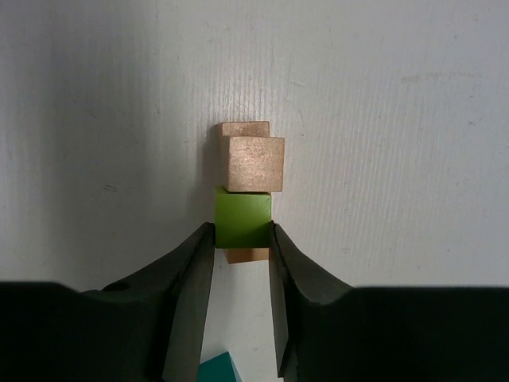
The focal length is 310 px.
Can I get the width of the lime-green cube?
24 millimetres
Measure the lime-green cube near (242, 212) to the teal block near (219, 369), straight line.
115 millimetres
camera to the teal block near (219, 369) distance pls
192 millimetres
